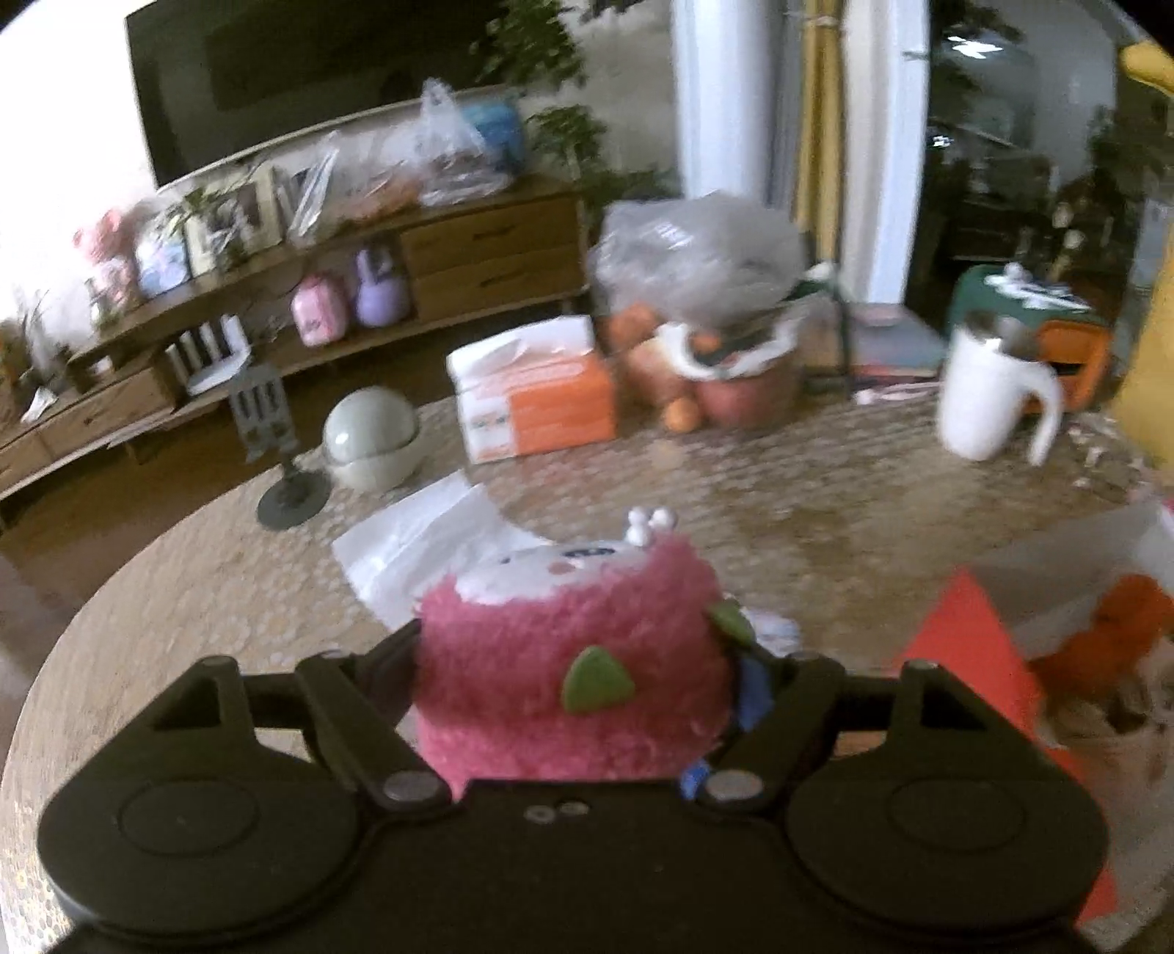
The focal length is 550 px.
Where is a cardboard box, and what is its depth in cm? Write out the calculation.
Location: (536, 389)
Edge pixels: (458, 405), (608, 373)
Size in the image = sqrt((608 - 458)^2 + (405 - 373)^2) = 153 px
Actual size: about 12.8 cm
Distance = focal length * actual size / size in the image = 550 * 12.8 / 153 = 46.0 cm
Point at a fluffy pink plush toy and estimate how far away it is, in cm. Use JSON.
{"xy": [580, 660], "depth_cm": 10.4}
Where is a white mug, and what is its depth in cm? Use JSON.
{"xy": [992, 376], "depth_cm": 37.3}
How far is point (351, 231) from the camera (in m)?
1.285
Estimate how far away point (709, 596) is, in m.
0.126
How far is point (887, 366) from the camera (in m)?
0.512
